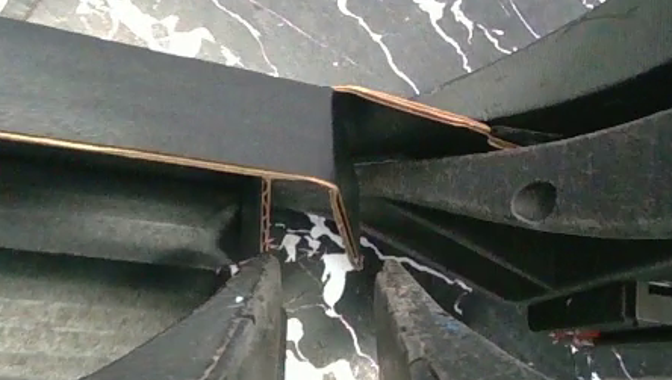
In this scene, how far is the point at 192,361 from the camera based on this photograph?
8.7cm

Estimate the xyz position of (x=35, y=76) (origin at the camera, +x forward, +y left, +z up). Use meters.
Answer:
(0.106, 0.049, 0.018)

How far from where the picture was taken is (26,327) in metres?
0.170

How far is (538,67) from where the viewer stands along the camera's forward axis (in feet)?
0.441

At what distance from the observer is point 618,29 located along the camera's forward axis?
121 millimetres

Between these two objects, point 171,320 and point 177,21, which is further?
point 177,21

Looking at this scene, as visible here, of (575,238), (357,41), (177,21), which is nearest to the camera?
(575,238)

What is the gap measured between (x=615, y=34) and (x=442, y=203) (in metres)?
0.047

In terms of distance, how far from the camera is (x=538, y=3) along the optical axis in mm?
268

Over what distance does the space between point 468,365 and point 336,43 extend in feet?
0.529

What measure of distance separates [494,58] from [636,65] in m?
0.140

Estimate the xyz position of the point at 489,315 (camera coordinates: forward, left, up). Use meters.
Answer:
(0.219, -0.052, -0.042)

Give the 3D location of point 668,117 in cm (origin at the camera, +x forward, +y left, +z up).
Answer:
(10.6, -5.4, 1.2)

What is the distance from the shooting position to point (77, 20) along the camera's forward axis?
19.8 cm

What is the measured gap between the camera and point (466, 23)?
0.251 meters

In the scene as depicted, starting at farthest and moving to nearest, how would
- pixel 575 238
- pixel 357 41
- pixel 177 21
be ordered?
pixel 357 41
pixel 177 21
pixel 575 238

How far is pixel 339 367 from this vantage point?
196 millimetres

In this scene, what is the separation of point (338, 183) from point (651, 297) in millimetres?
70

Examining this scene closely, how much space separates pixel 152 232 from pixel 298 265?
4.6 cm

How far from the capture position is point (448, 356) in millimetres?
90

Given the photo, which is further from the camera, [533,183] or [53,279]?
[53,279]

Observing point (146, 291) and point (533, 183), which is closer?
point (533, 183)

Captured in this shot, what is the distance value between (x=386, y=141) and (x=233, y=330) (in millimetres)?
63
